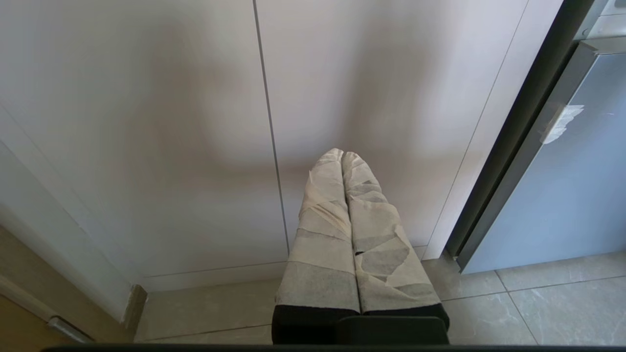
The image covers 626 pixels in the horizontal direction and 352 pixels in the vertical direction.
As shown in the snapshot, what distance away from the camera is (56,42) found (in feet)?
1.504

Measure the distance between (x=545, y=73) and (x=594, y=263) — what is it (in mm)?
874

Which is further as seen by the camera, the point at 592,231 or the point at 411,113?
the point at 592,231

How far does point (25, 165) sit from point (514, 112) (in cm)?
97.7

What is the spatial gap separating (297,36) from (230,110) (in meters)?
0.174

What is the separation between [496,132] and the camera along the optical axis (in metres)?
0.723

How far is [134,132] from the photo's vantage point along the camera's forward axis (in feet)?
1.891

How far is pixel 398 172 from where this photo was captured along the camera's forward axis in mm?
767

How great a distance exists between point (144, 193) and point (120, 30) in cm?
33.6

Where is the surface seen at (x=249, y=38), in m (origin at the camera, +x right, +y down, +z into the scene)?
(-0.092, -0.212, 0.496)

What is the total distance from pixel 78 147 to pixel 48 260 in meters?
0.225

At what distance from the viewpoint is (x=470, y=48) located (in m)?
0.566

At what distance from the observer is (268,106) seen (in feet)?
1.917

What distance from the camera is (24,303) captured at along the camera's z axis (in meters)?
0.559

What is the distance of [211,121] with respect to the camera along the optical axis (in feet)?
1.925

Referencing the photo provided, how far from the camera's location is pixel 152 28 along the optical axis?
0.465 metres

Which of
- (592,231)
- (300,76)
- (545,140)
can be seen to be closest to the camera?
(300,76)

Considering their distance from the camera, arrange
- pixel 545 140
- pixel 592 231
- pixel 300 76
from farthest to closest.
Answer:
pixel 592 231, pixel 545 140, pixel 300 76

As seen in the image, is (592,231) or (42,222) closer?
(42,222)

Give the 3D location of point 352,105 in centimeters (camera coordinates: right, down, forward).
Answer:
(8.3, -13.6, 61.2)

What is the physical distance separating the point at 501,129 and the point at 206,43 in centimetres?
67.1

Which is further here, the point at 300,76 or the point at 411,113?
the point at 411,113

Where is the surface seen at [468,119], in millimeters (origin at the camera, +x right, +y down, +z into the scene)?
(339, -123, 683)
